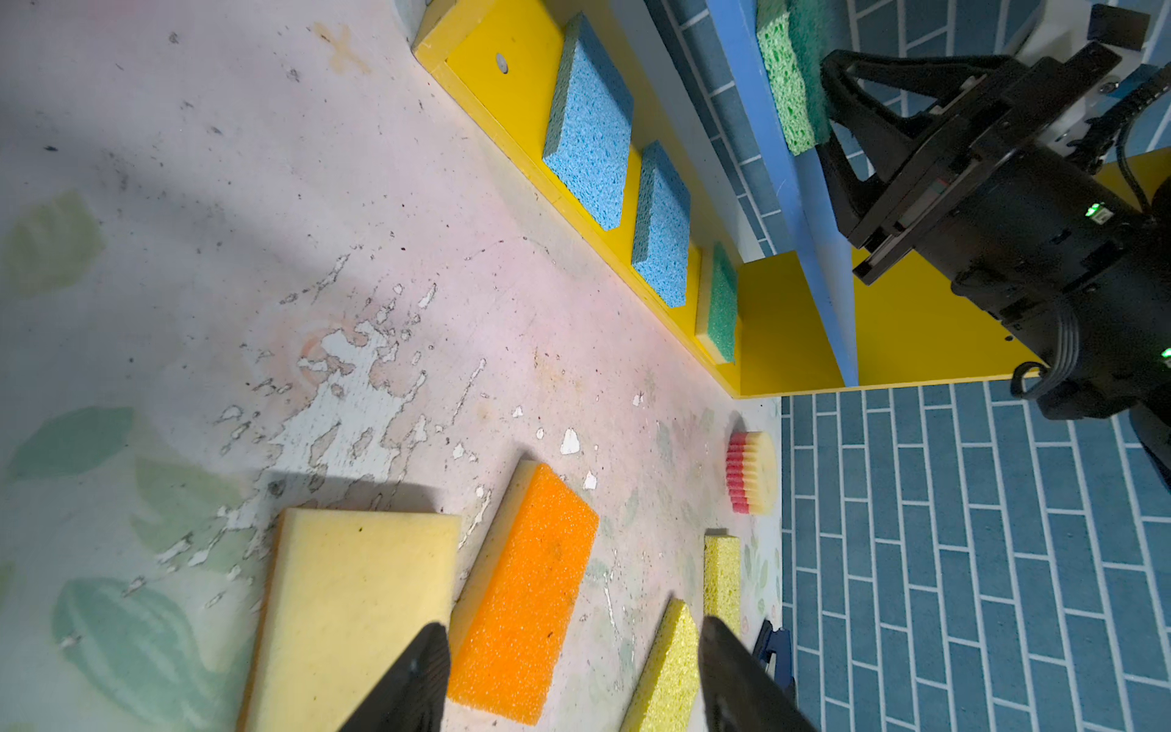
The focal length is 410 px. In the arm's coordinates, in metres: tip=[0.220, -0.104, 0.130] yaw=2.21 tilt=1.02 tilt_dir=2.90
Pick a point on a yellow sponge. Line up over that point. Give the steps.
Yellow sponge: pixel (363, 570)
Spot straight below the gripper: (355, 566)
Error right in the image ≈ 0.003 m
Error up in the image ≈ -0.002 m
Image right, in the arm's axes = (cos(yaw), sin(yaw)) = (cos(2.21), sin(2.21)) = (-0.597, 0.803)
Image up, in the arm's axes = (-sin(yaw), cos(yaw)) = (-0.803, -0.597)
Move = error right · image right + error up · image up = 0.003 · (-0.597, 0.803) + (-0.002) · (-0.803, -0.597) = (0.000, 0.004) m
Target = tip + move = (0.220, -0.104) + (0.000, 0.004) = (0.220, -0.100) m
Length of the move = √(0.000² + 0.004²) = 0.004 m
Already lined up (within 0.02 m)? 0.004 < 0.02, so yes
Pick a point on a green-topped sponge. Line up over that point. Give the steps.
Green-topped sponge: pixel (717, 272)
Spot straight below the gripper: (355, 566)
Error right in the image ≈ 0.381 m
Error up in the image ≈ 0.225 m
Image right, in the arm's axes = (cos(yaw), sin(yaw)) = (cos(2.21), sin(2.21)) = (-0.597, 0.803)
Image up, in the arm's axes = (-sin(yaw), cos(yaw)) = (-0.803, -0.597)
Move = error right · image right + error up · image up = 0.381 · (-0.597, 0.803) + 0.225 · (-0.803, -0.597) = (-0.408, 0.172) m
Target = tip + move = (0.220, -0.104) + (-0.408, 0.172) = (-0.188, 0.068) m
Length of the move = √((-0.408)² + 0.172²) = 0.443 m
Already lined up (within 0.02 m)? 0.443 ≥ 0.02, so no
